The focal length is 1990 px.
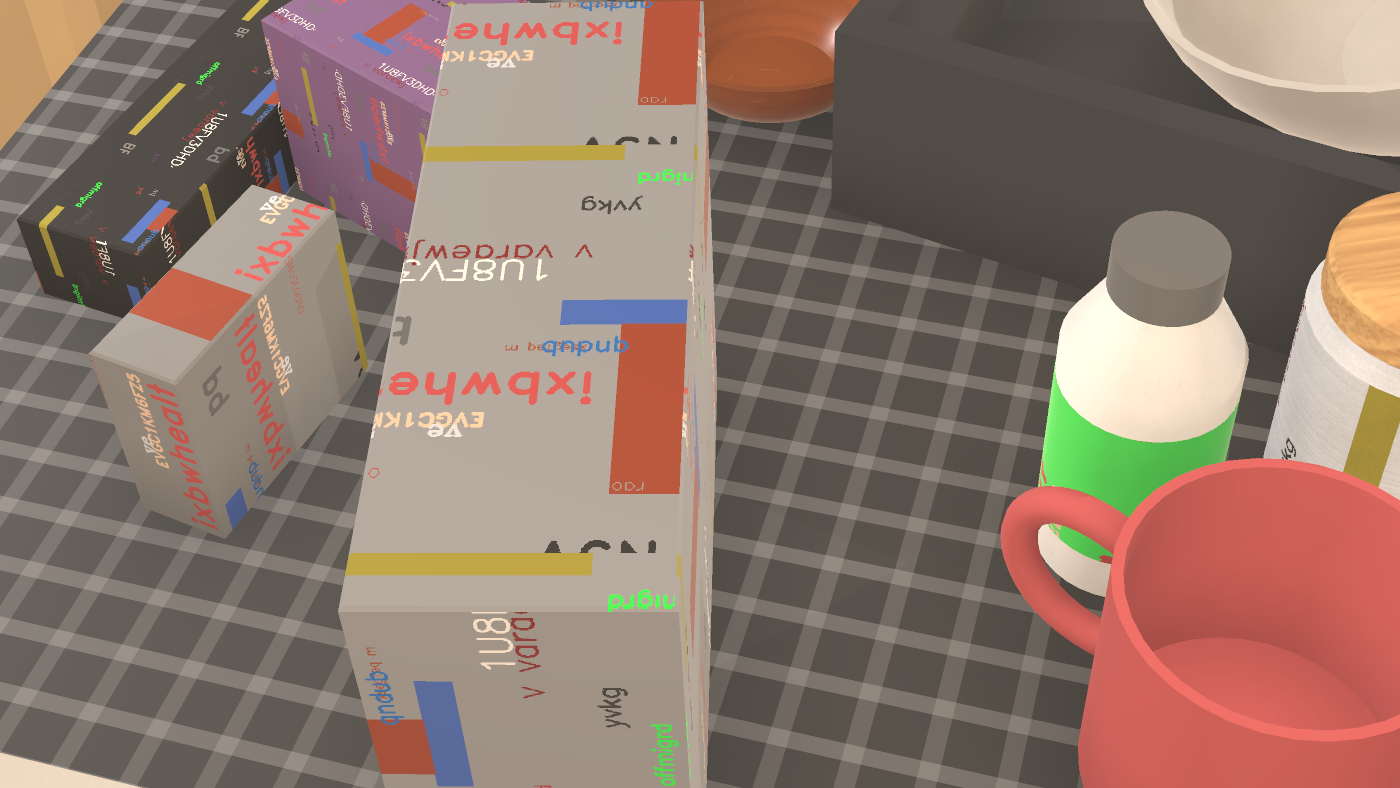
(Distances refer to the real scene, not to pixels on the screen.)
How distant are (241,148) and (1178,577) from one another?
1.122 ft

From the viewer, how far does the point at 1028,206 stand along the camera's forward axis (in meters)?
0.648

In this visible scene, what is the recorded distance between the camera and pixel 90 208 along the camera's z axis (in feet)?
2.139

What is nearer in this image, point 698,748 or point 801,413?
point 698,748

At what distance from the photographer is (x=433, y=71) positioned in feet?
2.073

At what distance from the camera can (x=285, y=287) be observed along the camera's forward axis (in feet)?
1.921

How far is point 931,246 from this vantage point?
0.678m

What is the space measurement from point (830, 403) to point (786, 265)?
2.59 inches

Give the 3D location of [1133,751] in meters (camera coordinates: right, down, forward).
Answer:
(0.106, 0.088, 0.488)

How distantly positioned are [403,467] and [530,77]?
13.4cm

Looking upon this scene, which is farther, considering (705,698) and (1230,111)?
(1230,111)

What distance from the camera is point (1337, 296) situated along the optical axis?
1.731 ft

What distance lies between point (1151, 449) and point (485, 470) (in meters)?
0.197

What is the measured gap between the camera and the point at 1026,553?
1.756 feet

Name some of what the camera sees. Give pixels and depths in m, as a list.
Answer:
- mug (1235, 625): 0.552 m
- box (547, 416): 0.426 m

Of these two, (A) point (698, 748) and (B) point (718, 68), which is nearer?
(A) point (698, 748)

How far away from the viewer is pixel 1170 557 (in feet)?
1.717

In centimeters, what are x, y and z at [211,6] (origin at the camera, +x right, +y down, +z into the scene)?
(-19.3, -15.3, 78.8)
